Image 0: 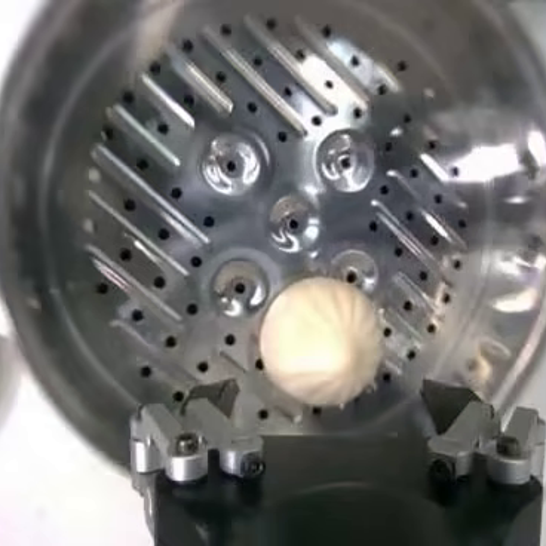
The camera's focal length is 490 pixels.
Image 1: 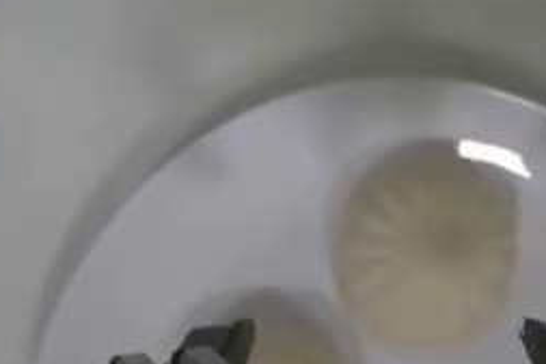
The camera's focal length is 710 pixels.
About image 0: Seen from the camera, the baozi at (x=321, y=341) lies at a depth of 26.9 centimetres.
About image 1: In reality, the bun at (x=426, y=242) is 7.8 centimetres wide.
